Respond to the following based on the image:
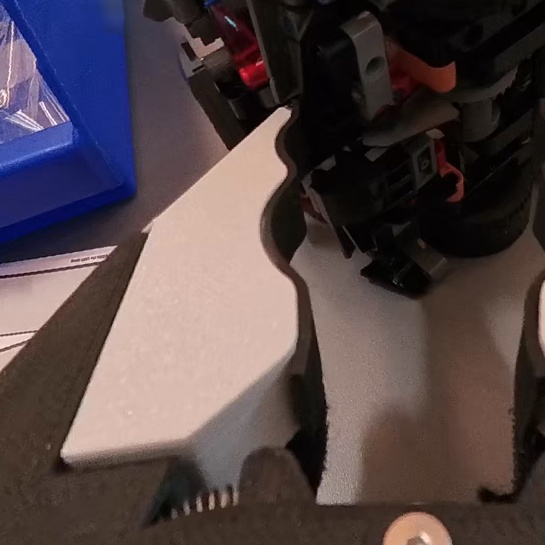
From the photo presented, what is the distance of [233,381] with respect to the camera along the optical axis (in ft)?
0.247

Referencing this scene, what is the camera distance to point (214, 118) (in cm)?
15.9

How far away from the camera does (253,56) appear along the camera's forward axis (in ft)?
0.446

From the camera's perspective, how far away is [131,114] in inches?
11.39

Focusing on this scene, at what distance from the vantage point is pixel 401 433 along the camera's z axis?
17.7cm

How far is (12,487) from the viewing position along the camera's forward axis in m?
0.072

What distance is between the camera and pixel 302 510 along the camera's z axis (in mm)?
59
